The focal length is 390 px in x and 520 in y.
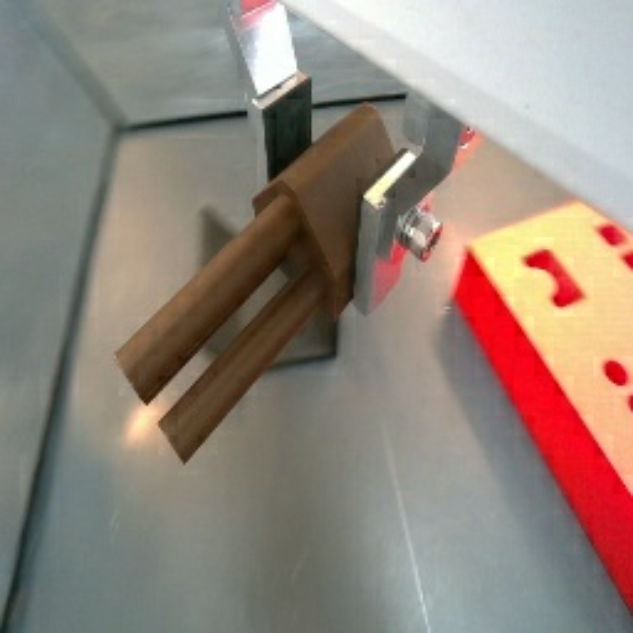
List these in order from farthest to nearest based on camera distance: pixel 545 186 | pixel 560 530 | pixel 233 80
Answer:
pixel 233 80 → pixel 545 186 → pixel 560 530

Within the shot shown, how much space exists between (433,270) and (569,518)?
0.585 feet

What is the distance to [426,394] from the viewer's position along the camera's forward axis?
29.9 cm

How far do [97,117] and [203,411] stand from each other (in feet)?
1.55

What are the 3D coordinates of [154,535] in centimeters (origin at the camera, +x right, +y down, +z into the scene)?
(-10.3, 10.9, 25.4)

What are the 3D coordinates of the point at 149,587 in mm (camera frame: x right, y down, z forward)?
(-100, 128, 240)

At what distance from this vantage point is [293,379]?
12.12 inches

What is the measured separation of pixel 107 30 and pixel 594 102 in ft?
1.82

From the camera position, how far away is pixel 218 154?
45.1 cm

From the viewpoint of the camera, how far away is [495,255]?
0.975 feet

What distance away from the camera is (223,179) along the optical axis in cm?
42.9

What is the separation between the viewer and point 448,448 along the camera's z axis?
278 mm

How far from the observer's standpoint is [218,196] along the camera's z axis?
416mm

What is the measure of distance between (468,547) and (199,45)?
1.606 ft

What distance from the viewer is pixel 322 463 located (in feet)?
0.90

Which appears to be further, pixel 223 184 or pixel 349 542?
pixel 223 184

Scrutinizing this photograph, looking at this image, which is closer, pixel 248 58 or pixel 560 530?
pixel 248 58

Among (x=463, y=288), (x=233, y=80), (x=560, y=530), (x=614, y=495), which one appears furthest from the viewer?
(x=233, y=80)

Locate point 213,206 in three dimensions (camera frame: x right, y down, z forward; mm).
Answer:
(-101, -87, 409)

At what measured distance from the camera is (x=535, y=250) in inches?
11.75

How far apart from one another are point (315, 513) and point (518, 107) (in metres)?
0.24

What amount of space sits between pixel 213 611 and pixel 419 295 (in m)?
0.24

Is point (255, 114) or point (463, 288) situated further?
point (463, 288)
